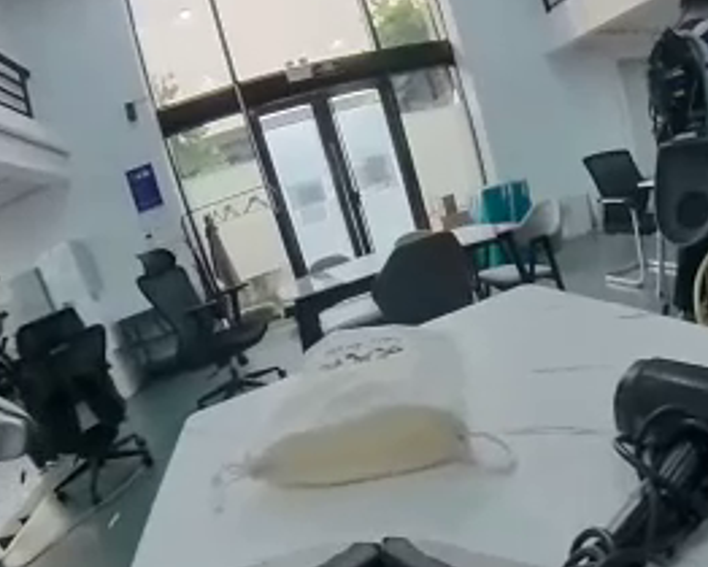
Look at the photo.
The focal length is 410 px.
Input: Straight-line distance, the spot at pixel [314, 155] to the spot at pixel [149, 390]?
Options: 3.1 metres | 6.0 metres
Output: 3.1 metres
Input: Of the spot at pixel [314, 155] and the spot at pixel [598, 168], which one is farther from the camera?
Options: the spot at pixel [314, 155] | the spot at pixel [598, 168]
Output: the spot at pixel [314, 155]
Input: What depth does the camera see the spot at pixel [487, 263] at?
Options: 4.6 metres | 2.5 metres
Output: 2.5 metres
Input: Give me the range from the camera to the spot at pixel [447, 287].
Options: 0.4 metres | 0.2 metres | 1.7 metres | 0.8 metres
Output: 1.7 metres
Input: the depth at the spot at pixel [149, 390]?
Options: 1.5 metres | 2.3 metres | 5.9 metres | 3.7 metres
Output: 3.7 metres
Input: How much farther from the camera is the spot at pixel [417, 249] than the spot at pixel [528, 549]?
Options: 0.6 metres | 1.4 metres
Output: 1.4 metres
